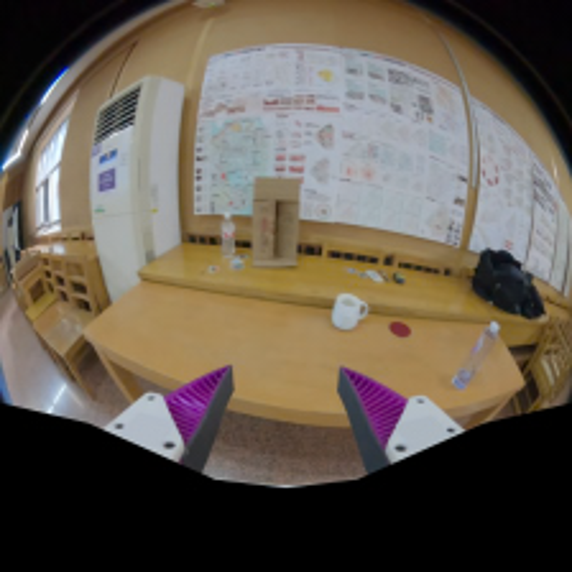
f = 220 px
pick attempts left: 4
The small red lid-like disc at (402, 328) vs the wooden counter at (256, 346): is the first one nearer the camera? Format: JSON
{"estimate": false}

Distance between the white standing air conditioner at (136, 159) and the spot at (277, 220) please
Use centimeters. Format: JSON
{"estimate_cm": 78.3}

Is the spot at (277, 220) in front of the white mug at (348, 312), as seen from the camera? Format: JSON
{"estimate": false}

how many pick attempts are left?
there are 4 pick attempts left.

Distance of the white standing air conditioner at (136, 159) from the lens (centimeters)? Format: JSON
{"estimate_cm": 73.5}

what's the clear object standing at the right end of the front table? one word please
bottle

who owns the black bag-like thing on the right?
i can't tell who owns it from a photo.

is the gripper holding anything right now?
no, the gripper is open and there's nothing between its fingers.

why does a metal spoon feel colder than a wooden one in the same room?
metal conducts heat away from your hand faster than wood does.

